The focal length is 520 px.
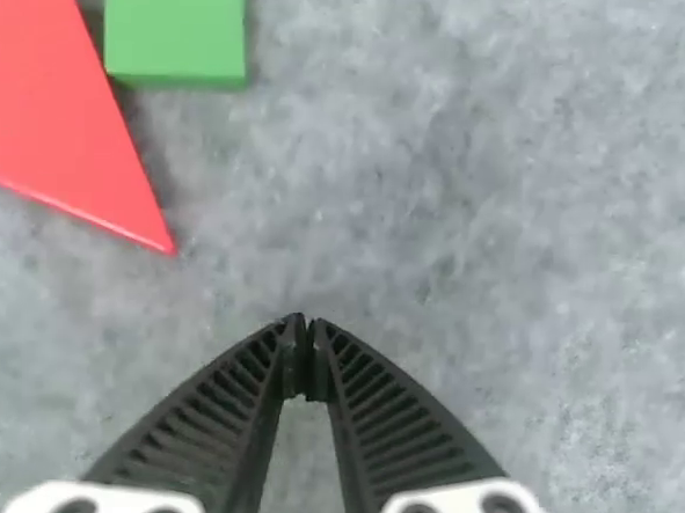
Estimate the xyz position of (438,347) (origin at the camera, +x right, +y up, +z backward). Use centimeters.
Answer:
(2.7, -2.6, -15.2)

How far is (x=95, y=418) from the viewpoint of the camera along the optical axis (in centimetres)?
12.6

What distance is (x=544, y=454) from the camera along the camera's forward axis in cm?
15.8

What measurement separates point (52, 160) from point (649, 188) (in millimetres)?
181

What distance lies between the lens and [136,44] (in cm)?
13.1

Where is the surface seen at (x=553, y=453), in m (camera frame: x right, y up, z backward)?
(0.062, -0.058, -0.158)

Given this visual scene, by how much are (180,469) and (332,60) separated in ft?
0.39

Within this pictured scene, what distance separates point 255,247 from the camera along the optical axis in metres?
0.14

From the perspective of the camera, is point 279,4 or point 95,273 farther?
point 279,4

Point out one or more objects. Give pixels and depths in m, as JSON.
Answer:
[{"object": "red triangle", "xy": [45, 122], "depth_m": 0.125}]

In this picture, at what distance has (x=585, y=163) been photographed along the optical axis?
0.568ft

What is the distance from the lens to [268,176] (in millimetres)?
144

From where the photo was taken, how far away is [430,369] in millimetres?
150

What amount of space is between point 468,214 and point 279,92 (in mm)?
66

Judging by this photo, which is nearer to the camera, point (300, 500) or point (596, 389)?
point (300, 500)

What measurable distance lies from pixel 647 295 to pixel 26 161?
0.604 feet

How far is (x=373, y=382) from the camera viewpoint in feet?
0.34

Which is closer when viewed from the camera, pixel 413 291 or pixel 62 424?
pixel 62 424
